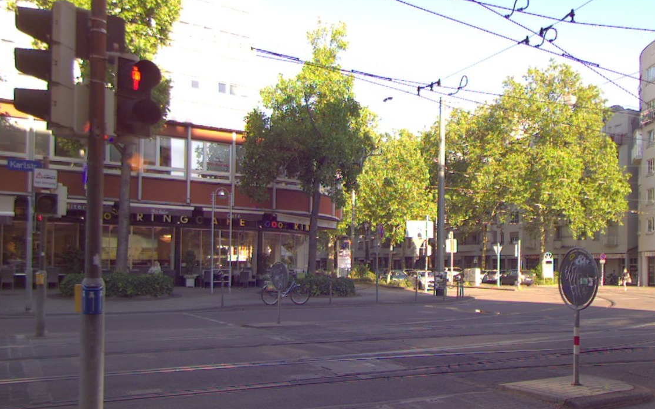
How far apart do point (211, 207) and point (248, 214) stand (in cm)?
199

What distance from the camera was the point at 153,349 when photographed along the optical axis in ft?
30.0

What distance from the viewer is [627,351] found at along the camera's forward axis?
356 inches

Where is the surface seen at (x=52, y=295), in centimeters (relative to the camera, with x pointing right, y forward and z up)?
(-1048, 2238, -335)

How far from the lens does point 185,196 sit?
94.2 ft

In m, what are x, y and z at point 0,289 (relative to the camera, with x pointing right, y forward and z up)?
(-13.78, 24.89, -3.49)

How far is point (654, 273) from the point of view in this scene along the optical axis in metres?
53.2

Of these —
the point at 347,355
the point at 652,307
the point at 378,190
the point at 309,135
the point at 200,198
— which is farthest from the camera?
the point at 378,190

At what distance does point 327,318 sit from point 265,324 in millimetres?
2442

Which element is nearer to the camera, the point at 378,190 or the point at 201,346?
the point at 201,346

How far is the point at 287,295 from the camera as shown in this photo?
20.8m

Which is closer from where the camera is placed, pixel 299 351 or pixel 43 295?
pixel 299 351

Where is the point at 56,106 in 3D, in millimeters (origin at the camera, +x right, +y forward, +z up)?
(-1831, 4068, 629)

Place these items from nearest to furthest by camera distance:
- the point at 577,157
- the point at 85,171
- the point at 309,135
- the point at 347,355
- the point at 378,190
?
the point at 85,171 → the point at 347,355 → the point at 309,135 → the point at 378,190 → the point at 577,157

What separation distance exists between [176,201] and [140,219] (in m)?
2.39

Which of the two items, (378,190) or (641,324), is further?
(378,190)

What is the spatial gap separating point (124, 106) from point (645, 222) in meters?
60.7

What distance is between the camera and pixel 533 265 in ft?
231

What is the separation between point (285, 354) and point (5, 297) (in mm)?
16886

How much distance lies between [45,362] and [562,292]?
22.3 feet

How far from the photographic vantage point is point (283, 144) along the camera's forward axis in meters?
25.9

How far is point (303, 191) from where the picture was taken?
3210 centimetres

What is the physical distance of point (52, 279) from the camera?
85.8ft
